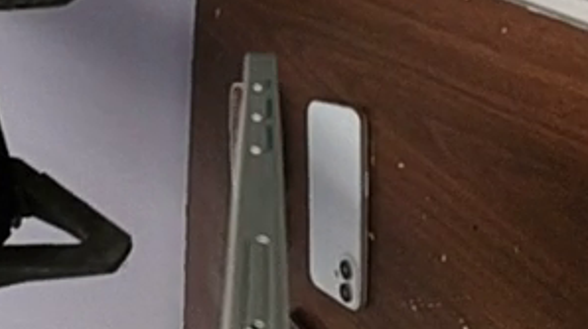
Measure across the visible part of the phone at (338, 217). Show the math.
Physical span: about 14.5 cm
Opposite edges: (336, 102), (340, 301)
Span in pixels = sqrt((340 - 336)^2 + (301 - 102)^2) = 199 px
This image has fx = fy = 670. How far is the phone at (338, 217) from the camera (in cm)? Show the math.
Depth = focal length * physical span / span in pixels = 670 * 14.5 / 199 = 48.8 cm
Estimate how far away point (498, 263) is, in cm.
32.4
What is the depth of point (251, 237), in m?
0.090
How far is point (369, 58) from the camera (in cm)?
42.7
